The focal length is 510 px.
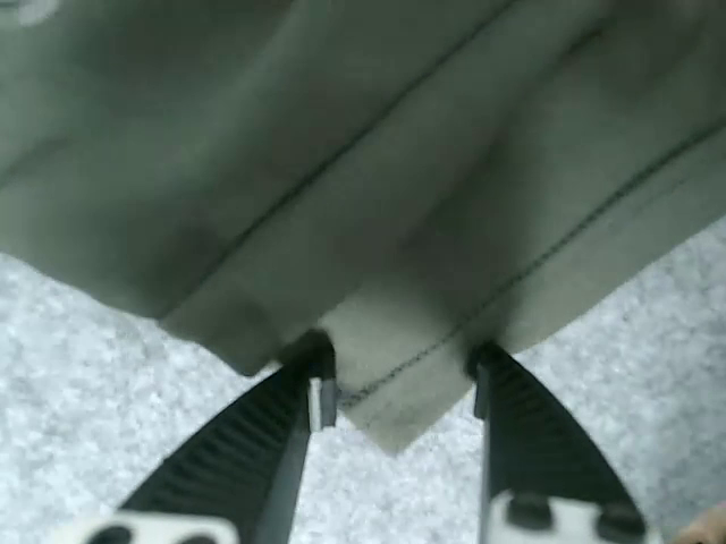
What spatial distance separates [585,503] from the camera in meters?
0.08

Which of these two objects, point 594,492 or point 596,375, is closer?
point 594,492

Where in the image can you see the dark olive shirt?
(374, 169)

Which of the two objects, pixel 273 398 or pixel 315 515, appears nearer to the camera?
pixel 273 398

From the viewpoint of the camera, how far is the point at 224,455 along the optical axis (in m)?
0.09

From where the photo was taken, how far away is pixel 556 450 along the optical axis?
90mm

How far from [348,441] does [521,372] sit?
58 millimetres

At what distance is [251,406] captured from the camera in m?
0.11

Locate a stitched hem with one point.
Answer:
[397, 358]

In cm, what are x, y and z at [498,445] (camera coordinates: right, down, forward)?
(2.6, 3.2, 9.2)

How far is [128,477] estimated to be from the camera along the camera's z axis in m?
0.15

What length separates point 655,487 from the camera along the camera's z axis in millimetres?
170

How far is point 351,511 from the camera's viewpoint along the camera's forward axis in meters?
0.16

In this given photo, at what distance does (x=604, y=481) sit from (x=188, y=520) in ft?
0.21

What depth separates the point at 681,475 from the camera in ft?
0.56

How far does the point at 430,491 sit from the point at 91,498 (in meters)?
0.10

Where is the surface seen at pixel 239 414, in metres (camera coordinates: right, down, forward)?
(-0.023, 0.030, 0.104)

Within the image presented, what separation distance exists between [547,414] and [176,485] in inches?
2.69
